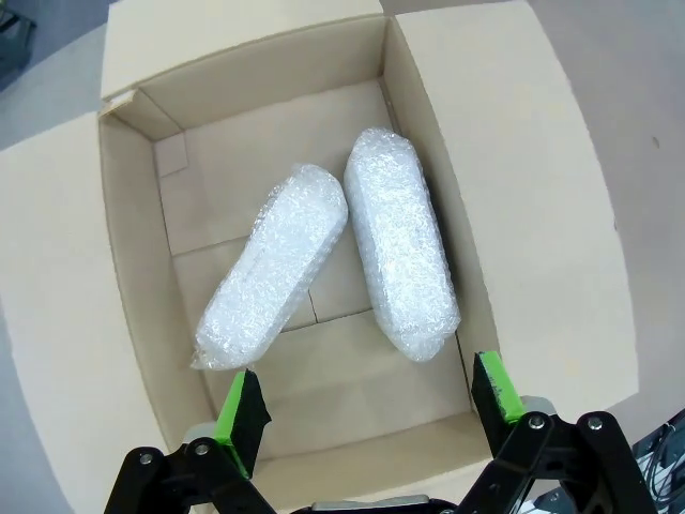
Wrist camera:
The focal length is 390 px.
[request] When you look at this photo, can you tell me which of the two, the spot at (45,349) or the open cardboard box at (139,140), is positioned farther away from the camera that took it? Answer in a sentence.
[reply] Between the spot at (45,349) and the open cardboard box at (139,140), the more distant from the lens is the open cardboard box at (139,140).
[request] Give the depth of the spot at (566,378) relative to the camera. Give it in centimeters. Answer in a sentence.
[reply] The distance between the lens and the spot at (566,378) is 24.4 cm.
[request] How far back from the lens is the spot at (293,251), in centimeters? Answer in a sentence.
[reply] Along the camera's viewing axis, the spot at (293,251) is 27.7 cm out.
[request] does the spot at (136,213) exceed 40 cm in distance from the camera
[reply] no
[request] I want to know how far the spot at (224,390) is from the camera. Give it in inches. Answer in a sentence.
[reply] Measured from the camera, the spot at (224,390) is 13.8 in away.
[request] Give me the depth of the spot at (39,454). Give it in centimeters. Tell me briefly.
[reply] The depth of the spot at (39,454) is 36.0 cm.
